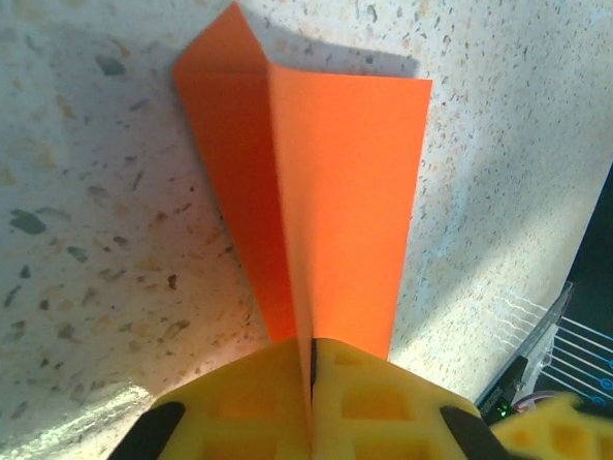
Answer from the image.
EE-frame delta to the paper plane at pixel 337,191: Right: 7 mm; up: 28 mm; forward: 31 mm.
